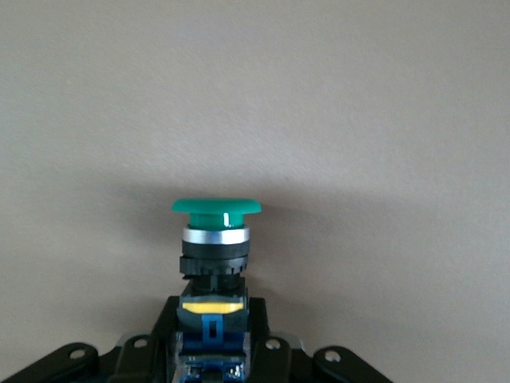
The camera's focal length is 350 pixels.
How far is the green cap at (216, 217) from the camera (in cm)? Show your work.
Actual size ≈ 1.3 cm
Edges: (216, 199), (216, 230)
Size in pixels = 230 − 199 = 31 px
Distance = focal length × actual size / size in pixels = 350 × 1.3 / 31 = 14.7 cm
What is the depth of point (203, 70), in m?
0.18
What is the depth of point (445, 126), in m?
0.17
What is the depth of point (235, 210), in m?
0.14
